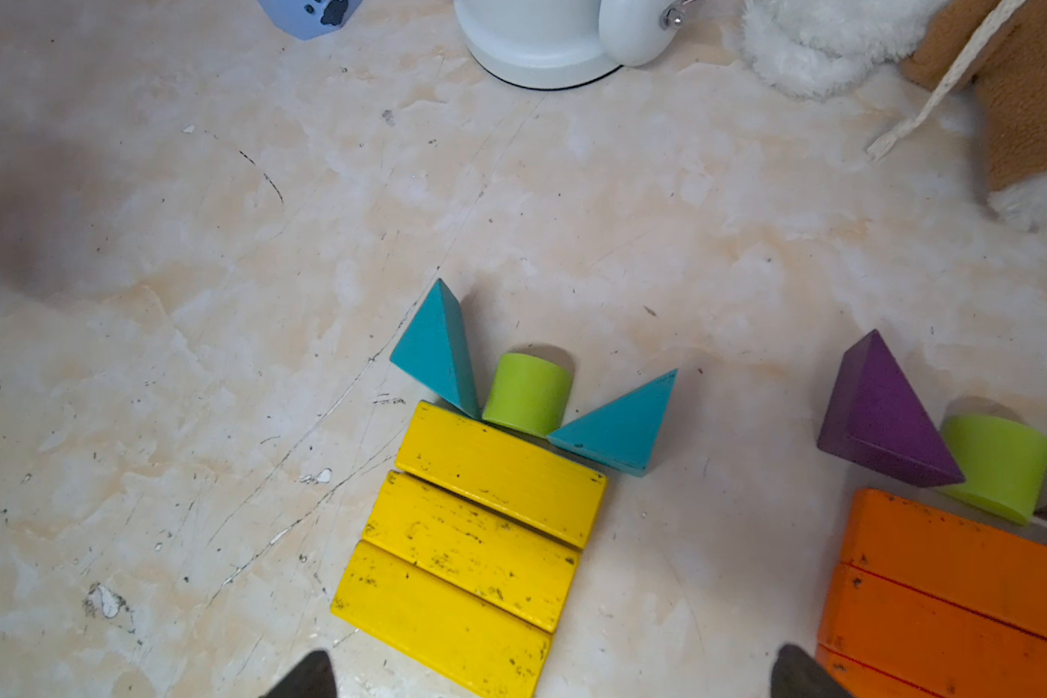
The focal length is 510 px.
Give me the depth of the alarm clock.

9.3 inches from the camera.

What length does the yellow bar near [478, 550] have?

I'd put the yellow bar near [478, 550] at 3.5 inches.

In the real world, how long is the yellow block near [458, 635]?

Approximately 3.5 inches.

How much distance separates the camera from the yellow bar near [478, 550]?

It's about 8.2 inches away.

